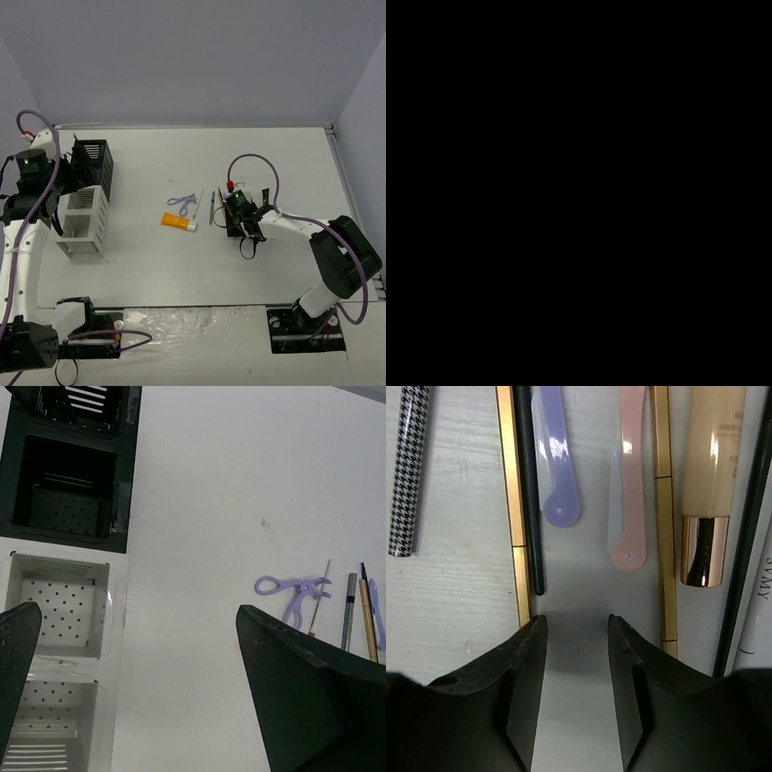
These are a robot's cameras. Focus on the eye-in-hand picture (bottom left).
To grab the black stick near (15, 393), do I steer left or right?
(1) left
(2) right
(1)

How far must I push the gripper forward so the fingertips line up with the black stick near (15, 393)?
(1) 10.0 cm
(2) 17.8 cm
(2)

